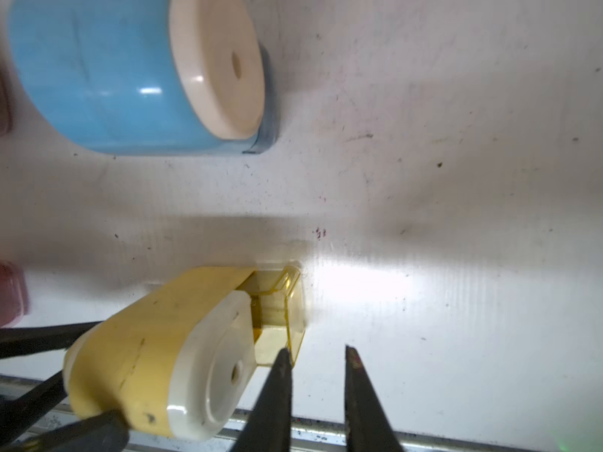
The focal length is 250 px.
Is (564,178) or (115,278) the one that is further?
(115,278)

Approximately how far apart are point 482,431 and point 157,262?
24.8 cm

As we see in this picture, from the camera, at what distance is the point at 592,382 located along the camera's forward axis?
0.468ft

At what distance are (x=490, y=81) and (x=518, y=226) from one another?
75 mm

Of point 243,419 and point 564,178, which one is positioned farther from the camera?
point 243,419

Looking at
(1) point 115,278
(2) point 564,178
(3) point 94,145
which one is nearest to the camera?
(3) point 94,145

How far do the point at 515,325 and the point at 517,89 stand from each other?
0.12 m

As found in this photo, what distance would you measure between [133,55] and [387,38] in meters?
0.12

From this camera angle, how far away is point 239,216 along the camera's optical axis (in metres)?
0.17

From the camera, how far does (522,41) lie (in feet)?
0.40

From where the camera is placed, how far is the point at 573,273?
0.441 ft

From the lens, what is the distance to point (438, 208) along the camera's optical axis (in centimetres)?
14.3

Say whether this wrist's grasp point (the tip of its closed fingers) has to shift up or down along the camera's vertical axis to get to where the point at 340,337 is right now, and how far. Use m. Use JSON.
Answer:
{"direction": "down", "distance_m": 0.021}

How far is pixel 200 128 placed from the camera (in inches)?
3.61

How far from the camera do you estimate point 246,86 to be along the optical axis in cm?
10.1

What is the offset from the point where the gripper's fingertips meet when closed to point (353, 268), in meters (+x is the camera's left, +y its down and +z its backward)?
(-0.028, -0.024, -0.065)

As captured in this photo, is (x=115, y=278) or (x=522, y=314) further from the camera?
(x=115, y=278)

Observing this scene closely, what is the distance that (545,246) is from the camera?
0.443ft

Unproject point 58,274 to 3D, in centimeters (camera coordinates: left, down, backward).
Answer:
(19.2, 3.5, -21.2)

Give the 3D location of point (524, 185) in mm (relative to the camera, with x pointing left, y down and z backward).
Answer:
(-123, -21, -132)

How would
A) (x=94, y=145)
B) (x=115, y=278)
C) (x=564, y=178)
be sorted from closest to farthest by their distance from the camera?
1. (x=94, y=145)
2. (x=564, y=178)
3. (x=115, y=278)

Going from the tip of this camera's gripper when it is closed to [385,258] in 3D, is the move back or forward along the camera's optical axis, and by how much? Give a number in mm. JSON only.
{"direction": "forward", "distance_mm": 59}

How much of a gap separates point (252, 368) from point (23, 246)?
21.5 centimetres

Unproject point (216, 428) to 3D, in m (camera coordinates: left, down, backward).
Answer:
(0.035, 0.078, -0.108)

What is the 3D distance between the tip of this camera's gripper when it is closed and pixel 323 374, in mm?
98

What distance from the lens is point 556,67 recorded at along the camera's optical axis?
4.69 inches

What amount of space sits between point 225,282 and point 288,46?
0.435ft
